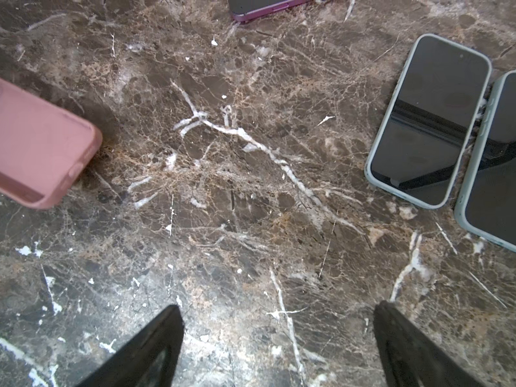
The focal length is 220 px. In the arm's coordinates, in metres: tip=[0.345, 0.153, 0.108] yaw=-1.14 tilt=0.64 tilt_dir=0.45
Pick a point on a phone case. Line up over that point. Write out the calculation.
Phone case: at (32, 144)
Going straight down, the gripper lands at: (278, 274)
Offset right in the image ≈ -0.208 m
Offset up in the image ≈ 0.102 m
Image right, in the arm's axes = (cos(yaw), sin(yaw)) = (cos(-1.14), sin(-1.14)) = (0.418, -0.909)
Image up, in the arm's axes = (-sin(yaw), cos(yaw)) = (0.909, 0.418)
Move = offset right × image right + offset up × image up = -0.208 × (0.418, -0.909) + 0.102 × (0.909, 0.418) = (0.006, 0.232) m
Goal = tip + move = (0.345, 0.153) + (0.006, 0.232) = (0.351, 0.385) m
Distance to move = √(0.006² + 0.232²) = 0.232 m
Lined up to begin with (within 0.02 m)? 0.232 ≥ 0.02, so no
